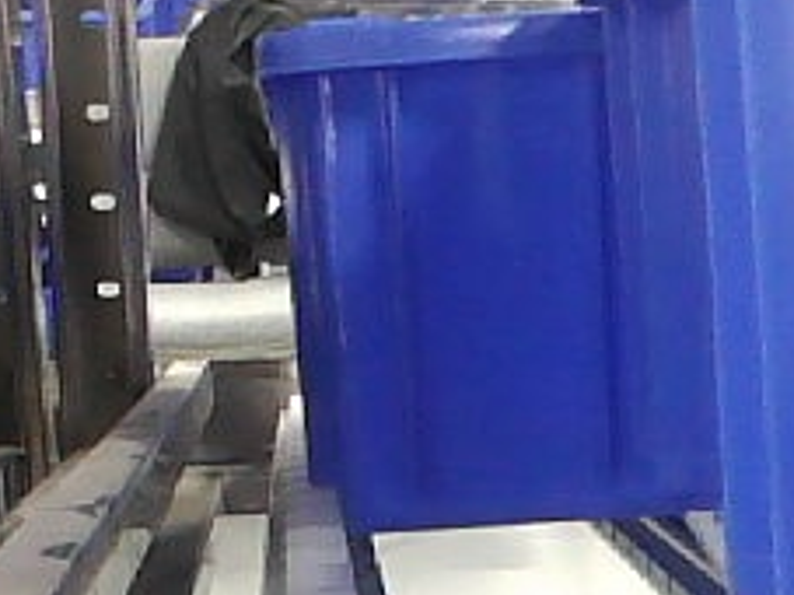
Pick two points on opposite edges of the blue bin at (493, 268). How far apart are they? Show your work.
Physical span ≈ 17.1 cm
Edges: (468, 18), (518, 519)
Span in the image = √((518 - 468)² + (519 - 18)²) = 503 px
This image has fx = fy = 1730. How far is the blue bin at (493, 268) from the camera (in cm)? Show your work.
Distance = focal length · physical span / span in the image = 1730 · 17.1 / 503 = 58.8 cm
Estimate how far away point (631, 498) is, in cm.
60.1
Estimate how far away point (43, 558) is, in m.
0.41
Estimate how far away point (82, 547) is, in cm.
42.7
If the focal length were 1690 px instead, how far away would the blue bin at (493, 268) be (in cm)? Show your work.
Distance = focal length · physical span / span in the image = 1690 · 17.1 / 503 = 57.5 cm
